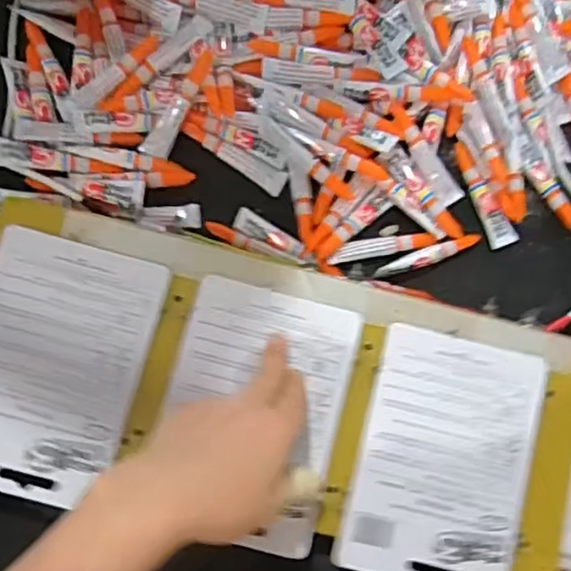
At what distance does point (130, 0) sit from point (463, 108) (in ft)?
0.858

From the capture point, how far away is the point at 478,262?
1.638 ft

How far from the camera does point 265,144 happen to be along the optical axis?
51.4 centimetres

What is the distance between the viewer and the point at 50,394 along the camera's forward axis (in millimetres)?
421

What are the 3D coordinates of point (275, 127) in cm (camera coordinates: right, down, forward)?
(-0.5, -11.2, 50.1)

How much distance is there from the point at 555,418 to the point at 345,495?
0.153 m

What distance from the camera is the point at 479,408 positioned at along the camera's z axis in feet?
1.395

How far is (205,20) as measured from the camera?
0.523 meters

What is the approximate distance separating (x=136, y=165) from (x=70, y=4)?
14.0 cm

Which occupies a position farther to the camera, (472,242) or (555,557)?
(472,242)

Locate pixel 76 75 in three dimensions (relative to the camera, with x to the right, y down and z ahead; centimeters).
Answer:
(-15.0, -14.8, 51.6)

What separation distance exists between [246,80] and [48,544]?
0.354 m

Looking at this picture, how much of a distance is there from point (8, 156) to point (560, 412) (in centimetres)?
42.0

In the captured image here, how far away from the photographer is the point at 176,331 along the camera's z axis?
0.435 meters

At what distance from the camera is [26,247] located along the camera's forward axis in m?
0.447

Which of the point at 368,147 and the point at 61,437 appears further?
the point at 368,147

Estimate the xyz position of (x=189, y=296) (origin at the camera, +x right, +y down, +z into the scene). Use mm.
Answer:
(-63, 10, 442)

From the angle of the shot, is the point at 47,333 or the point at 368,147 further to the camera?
the point at 368,147

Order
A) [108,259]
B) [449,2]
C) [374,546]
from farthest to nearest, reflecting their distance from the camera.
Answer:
[449,2]
[108,259]
[374,546]

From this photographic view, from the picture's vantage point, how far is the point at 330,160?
0.502 metres

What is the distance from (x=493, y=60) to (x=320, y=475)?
34.9 centimetres

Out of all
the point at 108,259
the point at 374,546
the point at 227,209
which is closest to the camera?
the point at 374,546

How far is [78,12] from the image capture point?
0.528 metres
